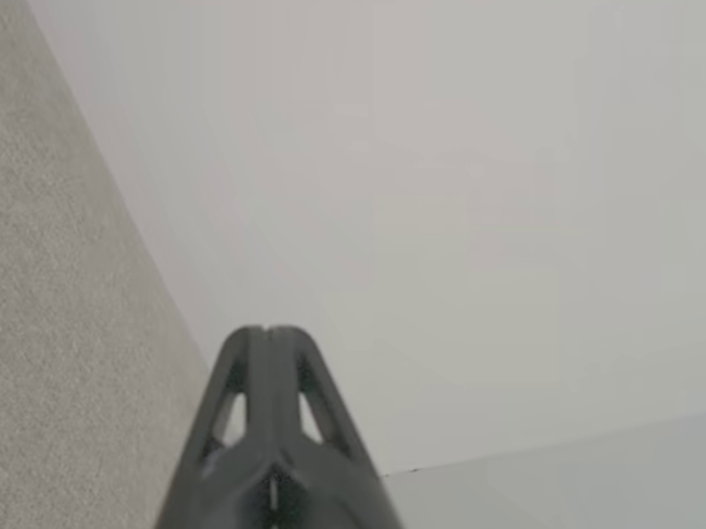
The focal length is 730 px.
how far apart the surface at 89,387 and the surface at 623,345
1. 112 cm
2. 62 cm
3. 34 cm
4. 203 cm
2
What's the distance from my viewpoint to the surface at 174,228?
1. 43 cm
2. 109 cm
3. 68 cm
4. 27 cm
3
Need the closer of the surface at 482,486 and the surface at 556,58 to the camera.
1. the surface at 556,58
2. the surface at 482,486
1
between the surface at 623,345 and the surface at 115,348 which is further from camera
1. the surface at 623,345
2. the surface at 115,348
1
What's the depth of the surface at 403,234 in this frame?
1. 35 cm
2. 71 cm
2
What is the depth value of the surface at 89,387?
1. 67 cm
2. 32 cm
2
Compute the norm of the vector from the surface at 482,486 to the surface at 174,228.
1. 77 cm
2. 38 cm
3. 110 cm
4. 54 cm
4
